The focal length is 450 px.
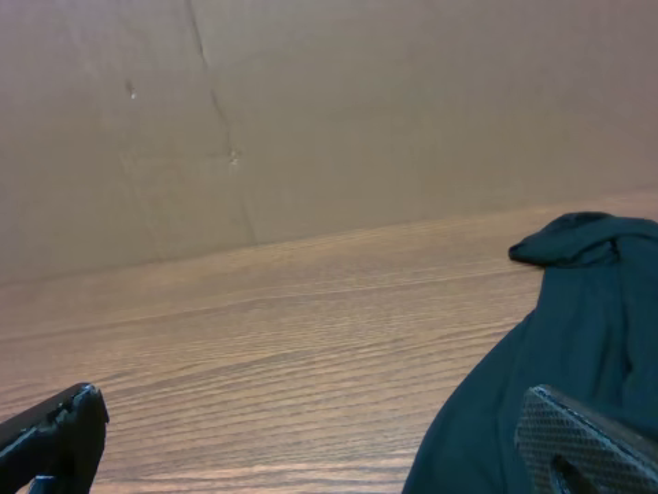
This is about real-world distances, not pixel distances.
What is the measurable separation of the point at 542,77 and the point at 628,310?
309mm

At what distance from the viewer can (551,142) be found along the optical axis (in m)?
0.584

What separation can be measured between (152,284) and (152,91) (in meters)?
0.249

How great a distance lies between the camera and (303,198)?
61.3cm

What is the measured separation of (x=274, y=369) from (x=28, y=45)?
478 mm

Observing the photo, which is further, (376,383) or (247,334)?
(247,334)

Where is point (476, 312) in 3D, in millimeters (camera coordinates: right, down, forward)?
(138, 61, 422)

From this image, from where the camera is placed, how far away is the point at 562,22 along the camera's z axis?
0.519 meters

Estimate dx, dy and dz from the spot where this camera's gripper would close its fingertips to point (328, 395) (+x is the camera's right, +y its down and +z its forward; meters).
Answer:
(0.003, 0.085, 0.261)

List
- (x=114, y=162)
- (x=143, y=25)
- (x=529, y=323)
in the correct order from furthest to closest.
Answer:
(x=114, y=162) → (x=143, y=25) → (x=529, y=323)

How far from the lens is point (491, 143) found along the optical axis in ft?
1.911

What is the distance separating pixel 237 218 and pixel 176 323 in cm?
19.0

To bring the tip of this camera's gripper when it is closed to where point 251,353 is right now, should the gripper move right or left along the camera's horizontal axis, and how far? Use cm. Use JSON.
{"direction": "left", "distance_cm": 6.9}

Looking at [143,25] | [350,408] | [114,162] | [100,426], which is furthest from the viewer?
[114,162]

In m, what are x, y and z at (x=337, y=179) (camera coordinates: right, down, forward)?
(0.012, -0.091, 0.601)

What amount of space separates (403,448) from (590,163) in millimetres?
486

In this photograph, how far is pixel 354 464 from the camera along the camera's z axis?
0.970 feet

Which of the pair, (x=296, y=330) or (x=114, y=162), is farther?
(x=114, y=162)

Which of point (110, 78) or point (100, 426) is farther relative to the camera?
point (110, 78)

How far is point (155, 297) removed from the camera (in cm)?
55.3

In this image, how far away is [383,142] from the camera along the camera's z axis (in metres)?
0.579

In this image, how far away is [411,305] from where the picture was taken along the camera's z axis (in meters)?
0.450

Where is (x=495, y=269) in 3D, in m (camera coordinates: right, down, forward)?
(0.178, 0.024, 0.484)

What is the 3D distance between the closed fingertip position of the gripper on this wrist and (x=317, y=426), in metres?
0.255

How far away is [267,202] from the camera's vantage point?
0.615m

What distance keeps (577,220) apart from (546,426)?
0.482 metres

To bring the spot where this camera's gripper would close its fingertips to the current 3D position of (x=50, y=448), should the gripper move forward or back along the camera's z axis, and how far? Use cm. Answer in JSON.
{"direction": "back", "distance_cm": 2.1}
